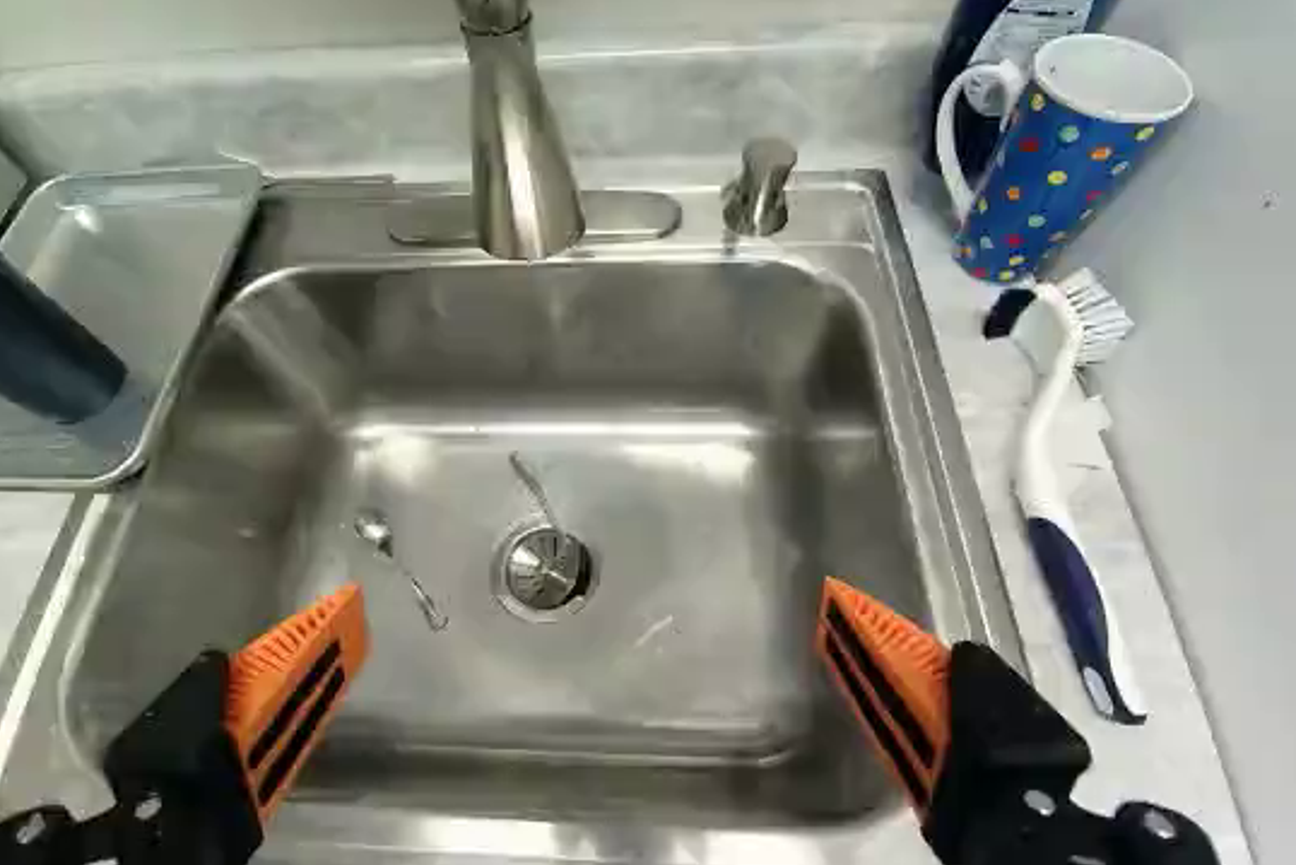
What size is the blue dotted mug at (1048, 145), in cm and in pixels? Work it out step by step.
Physical span: about 12.3 cm
Edges: (967, 71), (1106, 198)
Span in the image = sqrt((1106 - 967)^2 + (198 - 71)^2) = 188 px
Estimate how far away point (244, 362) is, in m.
0.503
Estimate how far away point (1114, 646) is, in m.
0.305
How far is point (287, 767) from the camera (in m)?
0.137
